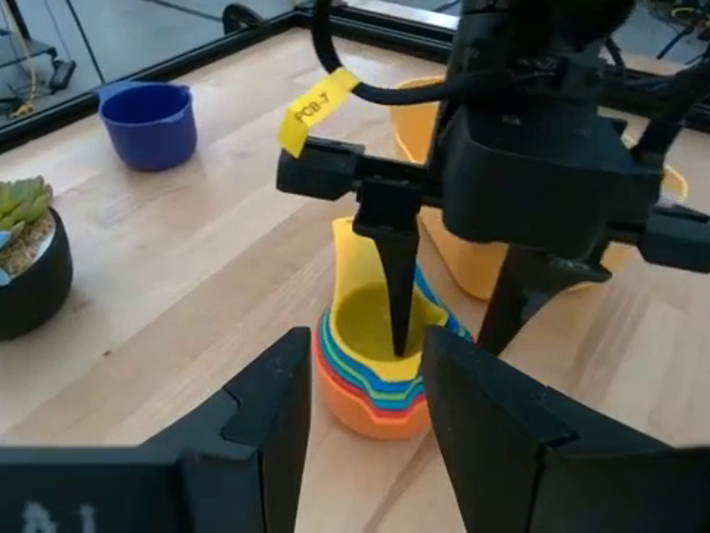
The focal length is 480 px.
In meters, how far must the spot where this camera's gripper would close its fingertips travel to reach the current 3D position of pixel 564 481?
0.06

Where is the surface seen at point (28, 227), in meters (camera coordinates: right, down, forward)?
(-0.206, -0.025, 0.287)

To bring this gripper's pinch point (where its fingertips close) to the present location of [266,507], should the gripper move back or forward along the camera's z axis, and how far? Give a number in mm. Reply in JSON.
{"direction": "back", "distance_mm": 44}

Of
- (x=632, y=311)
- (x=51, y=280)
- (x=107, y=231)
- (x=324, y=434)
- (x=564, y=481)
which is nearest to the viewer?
(x=564, y=481)

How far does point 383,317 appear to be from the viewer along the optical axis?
0.852 feet

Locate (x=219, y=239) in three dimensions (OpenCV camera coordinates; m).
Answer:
(-0.109, -0.022, 0.378)

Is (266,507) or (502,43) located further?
(502,43)

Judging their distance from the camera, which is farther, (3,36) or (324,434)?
(3,36)

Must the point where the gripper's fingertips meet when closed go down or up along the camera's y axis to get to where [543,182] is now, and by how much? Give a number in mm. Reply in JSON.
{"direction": "up", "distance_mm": 46}

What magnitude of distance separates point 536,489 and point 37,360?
322 millimetres

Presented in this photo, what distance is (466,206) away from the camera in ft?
0.52

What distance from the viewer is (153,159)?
0.43 m

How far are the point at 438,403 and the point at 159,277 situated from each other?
29.9 centimetres

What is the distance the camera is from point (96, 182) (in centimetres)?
42.9

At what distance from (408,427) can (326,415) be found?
5.2 cm

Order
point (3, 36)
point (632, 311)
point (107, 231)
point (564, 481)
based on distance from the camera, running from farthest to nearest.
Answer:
point (3, 36), point (107, 231), point (632, 311), point (564, 481)

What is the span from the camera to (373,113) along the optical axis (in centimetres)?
53.6

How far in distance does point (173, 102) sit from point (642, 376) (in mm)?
451

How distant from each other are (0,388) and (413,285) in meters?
0.26

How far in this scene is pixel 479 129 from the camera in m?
0.16

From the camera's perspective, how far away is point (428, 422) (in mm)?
253

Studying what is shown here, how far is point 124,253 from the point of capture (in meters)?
0.36

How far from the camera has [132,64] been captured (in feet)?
9.22

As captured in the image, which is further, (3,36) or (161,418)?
(3,36)

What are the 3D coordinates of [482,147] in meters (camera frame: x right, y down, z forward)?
(0.039, -0.036, 0.150)

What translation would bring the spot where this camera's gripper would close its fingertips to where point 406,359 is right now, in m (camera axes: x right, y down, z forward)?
(0.024, 0.028, 0.141)

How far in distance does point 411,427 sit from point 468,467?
0.568 feet
